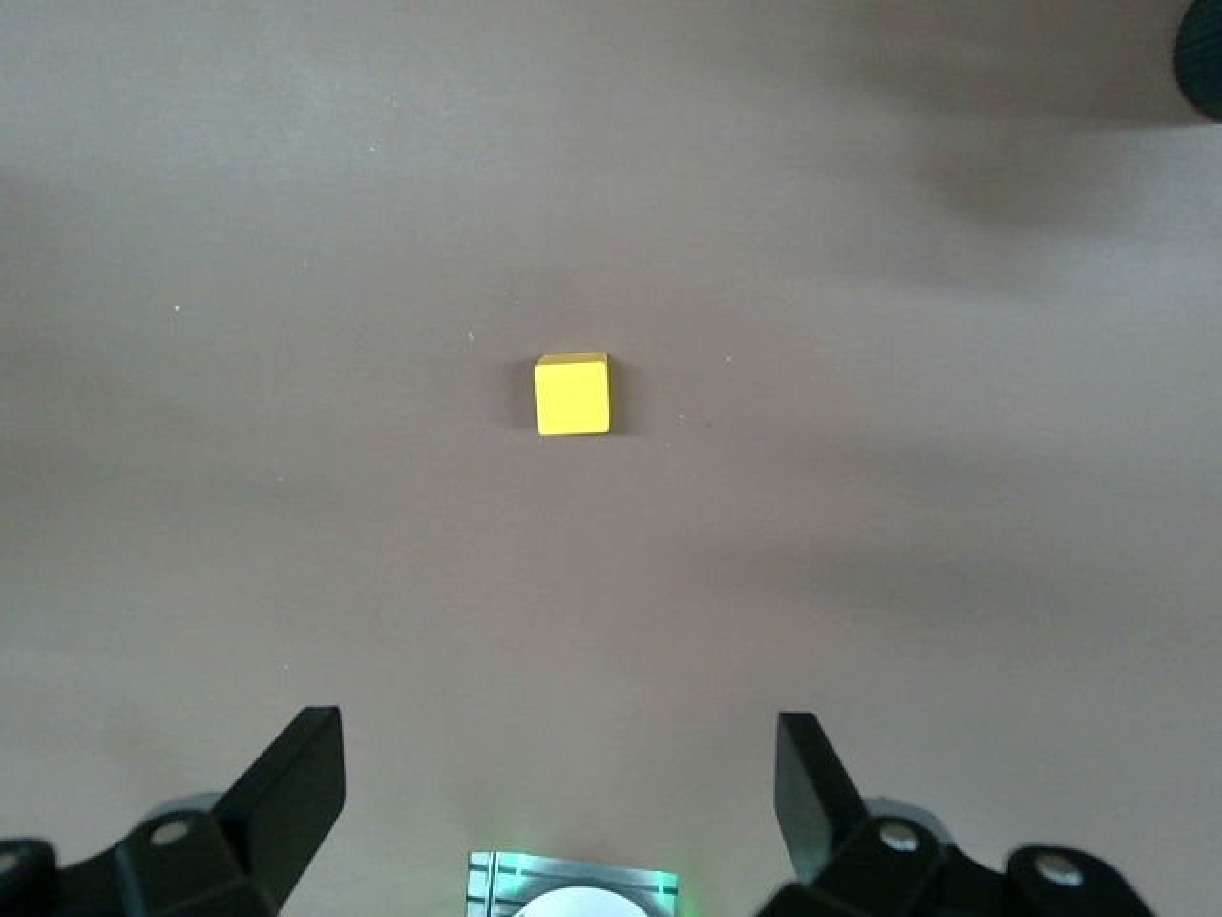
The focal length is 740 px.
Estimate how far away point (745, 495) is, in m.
0.577
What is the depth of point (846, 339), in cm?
54.0
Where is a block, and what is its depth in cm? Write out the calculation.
Pixel: (569, 381)
Edges: (570, 353), (574, 432)
Size in pixels = √((574 − 570)² + (432 − 353)²) = 79 px
Actual size ≈ 5.5 cm
Distance from the camera = focal length × actual size / size in pixels = 740 × 5.5 / 79 = 51.5 cm
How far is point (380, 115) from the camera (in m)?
0.506
